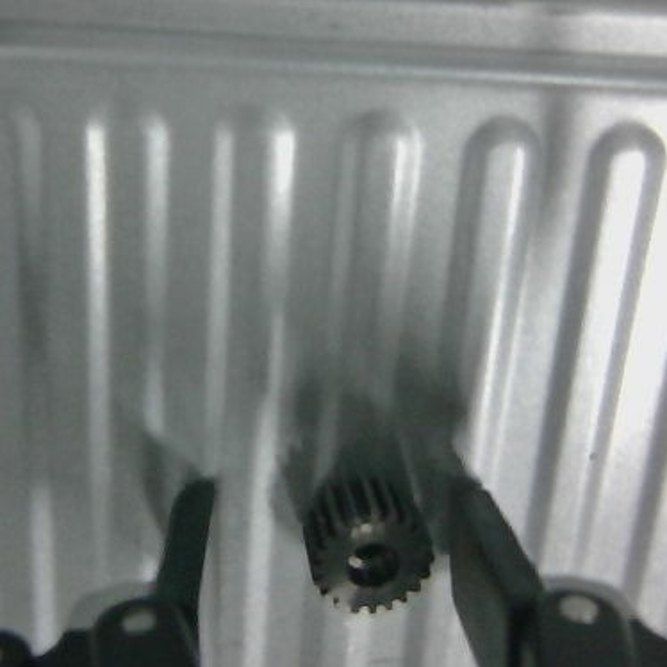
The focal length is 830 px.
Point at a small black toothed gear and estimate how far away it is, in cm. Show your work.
Position in the image: (364, 530)
Edges: (355, 477), (380, 607)
Size in pixels = sqrt((380 - 355)^2 + (607 - 477)^2) = 132 px
Real size: about 2.3 cm
Distance = focal length * real size / size in pixels = 830 * 2.3 / 132 = 14.5 cm
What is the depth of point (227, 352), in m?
0.15
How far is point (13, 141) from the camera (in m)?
0.14
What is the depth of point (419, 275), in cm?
14.6
